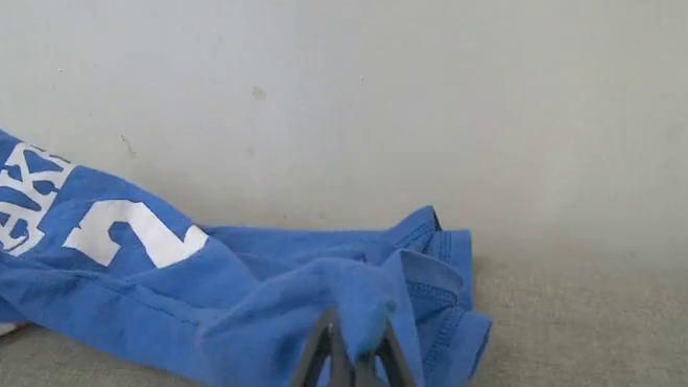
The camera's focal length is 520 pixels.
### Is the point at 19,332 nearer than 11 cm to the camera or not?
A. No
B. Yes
A

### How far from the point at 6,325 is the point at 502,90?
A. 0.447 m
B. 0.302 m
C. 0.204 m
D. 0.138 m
B

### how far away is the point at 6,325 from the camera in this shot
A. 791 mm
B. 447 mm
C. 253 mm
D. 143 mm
C

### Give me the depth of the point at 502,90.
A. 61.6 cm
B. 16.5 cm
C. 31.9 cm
C

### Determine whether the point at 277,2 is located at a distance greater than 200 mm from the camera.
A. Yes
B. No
A

